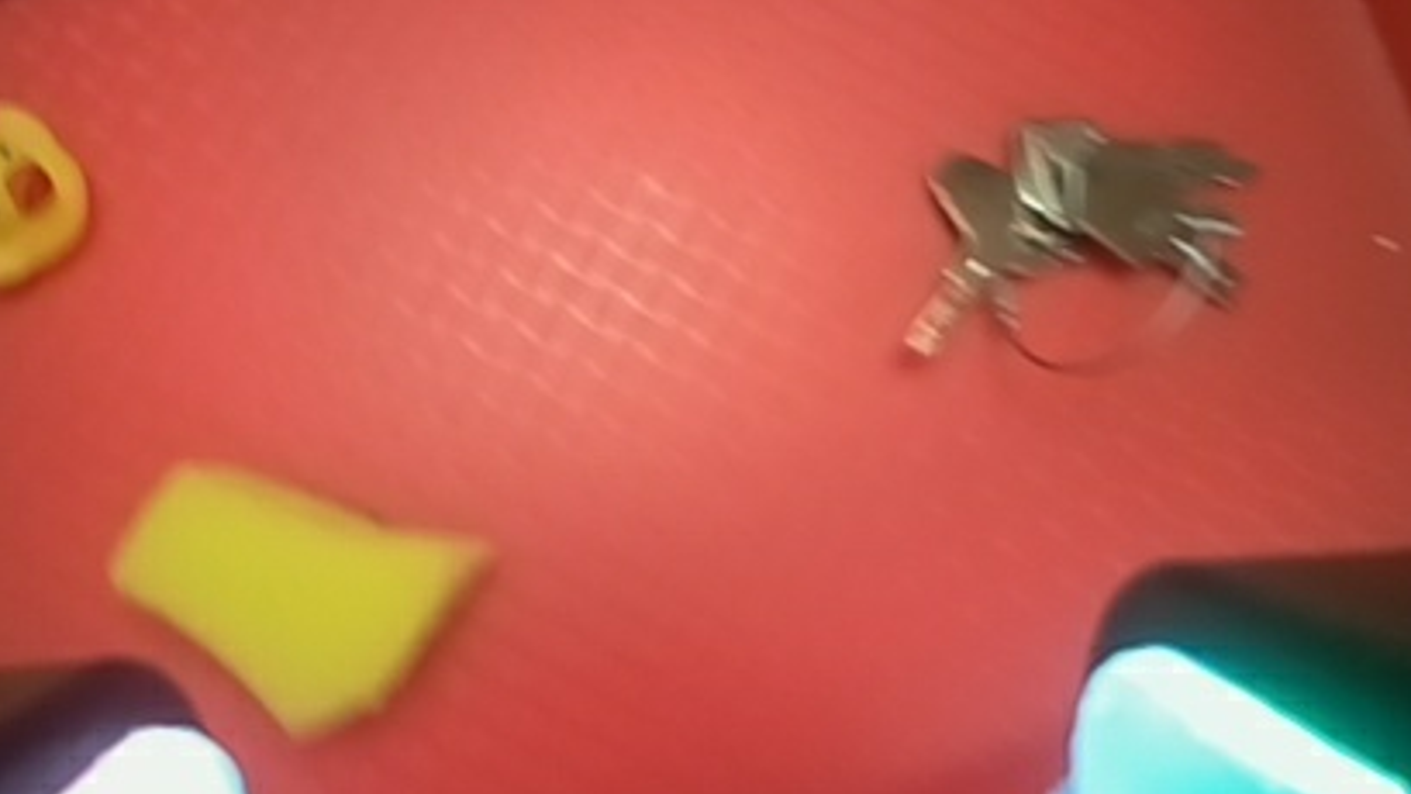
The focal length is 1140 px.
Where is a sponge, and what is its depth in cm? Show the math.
Pixel: (322, 605)
Edge pixels: (167, 480), (416, 659)
Apparent size = √((416 - 167)² + (659 - 480)²) = 307 px
True size ≈ 5.7 cm
Depth = focal length · true size / apparent size = 1140 · 5.7 / 307 = 21.2 cm
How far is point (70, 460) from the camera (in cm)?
22.5
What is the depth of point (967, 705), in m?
0.233
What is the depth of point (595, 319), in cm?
24.0
